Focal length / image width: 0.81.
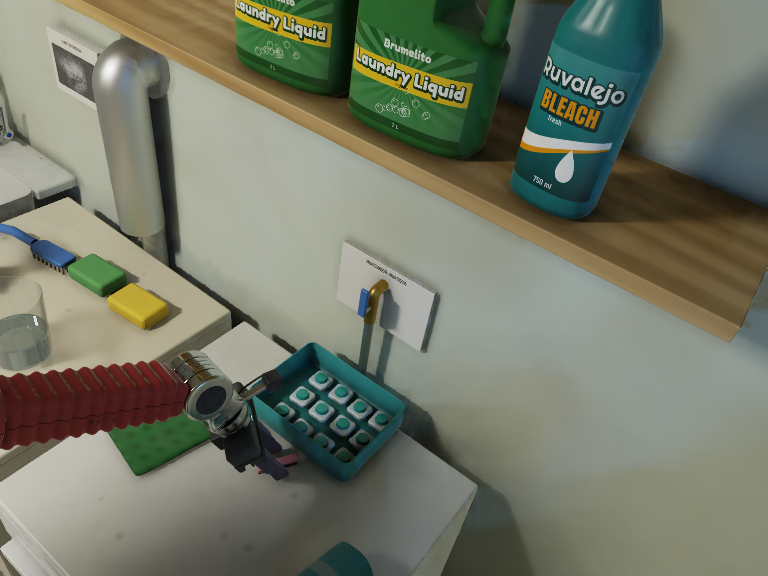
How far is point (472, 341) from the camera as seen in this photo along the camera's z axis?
41.69 inches

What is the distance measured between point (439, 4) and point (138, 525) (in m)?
0.871

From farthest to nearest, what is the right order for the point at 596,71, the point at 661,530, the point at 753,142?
the point at 661,530 → the point at 753,142 → the point at 596,71

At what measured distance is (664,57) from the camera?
682 millimetres

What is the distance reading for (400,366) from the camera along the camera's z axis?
1207 millimetres

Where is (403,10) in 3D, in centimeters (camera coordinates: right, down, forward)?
(1.9, -26.7, 60.3)

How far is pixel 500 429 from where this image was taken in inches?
44.02

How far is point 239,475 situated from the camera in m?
1.077

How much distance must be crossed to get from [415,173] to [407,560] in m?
0.656

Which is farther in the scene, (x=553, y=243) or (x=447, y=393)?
(x=447, y=393)

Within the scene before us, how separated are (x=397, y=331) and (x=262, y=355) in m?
0.315

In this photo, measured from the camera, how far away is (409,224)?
1.022 meters

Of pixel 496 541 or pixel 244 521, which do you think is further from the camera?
pixel 496 541

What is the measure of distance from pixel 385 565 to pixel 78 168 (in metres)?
1.270

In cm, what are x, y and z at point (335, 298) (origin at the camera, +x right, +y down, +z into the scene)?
(-9.5, 2.1, 123.2)

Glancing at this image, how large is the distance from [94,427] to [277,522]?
1.269 ft

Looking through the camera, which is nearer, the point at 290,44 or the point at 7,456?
the point at 290,44

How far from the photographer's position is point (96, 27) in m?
1.296

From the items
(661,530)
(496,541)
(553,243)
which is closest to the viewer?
(553,243)

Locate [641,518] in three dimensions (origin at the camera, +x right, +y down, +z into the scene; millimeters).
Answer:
(415, 372, 1013)

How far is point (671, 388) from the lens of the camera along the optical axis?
868 millimetres

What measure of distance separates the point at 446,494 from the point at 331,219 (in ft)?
1.735

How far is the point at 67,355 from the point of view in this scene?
122.0 centimetres
